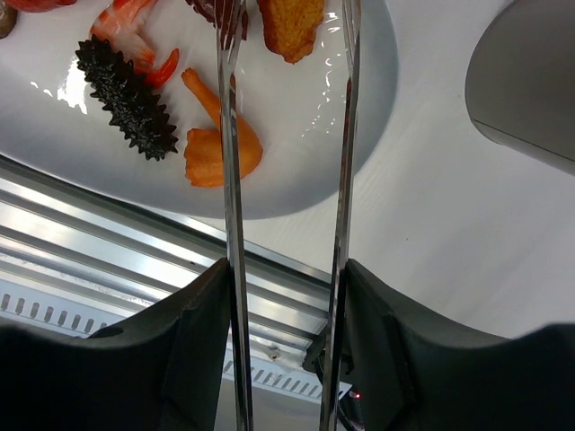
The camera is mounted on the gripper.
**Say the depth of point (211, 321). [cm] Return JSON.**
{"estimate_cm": 10.6}

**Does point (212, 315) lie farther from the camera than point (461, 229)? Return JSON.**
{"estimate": false}

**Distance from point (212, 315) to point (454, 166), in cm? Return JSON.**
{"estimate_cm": 23.3}

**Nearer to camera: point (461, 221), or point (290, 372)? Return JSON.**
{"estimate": "point (461, 221)"}

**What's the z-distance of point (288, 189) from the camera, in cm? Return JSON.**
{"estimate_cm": 23.8}

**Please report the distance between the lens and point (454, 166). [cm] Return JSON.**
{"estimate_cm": 27.1}

